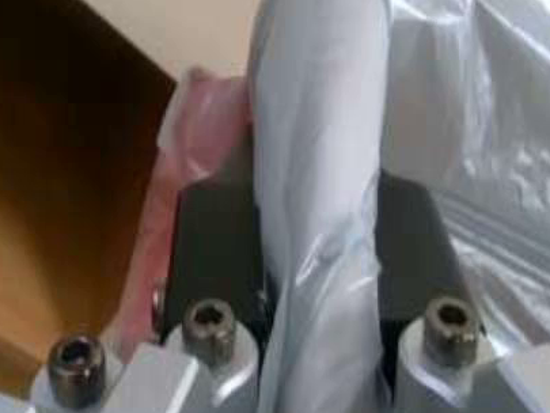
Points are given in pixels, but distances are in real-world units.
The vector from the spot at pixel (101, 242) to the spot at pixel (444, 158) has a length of 17 inches.
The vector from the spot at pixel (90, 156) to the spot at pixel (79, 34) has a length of 5 inches.
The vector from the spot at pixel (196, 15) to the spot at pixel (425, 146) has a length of 7 inches.
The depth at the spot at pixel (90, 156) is 24 inches.
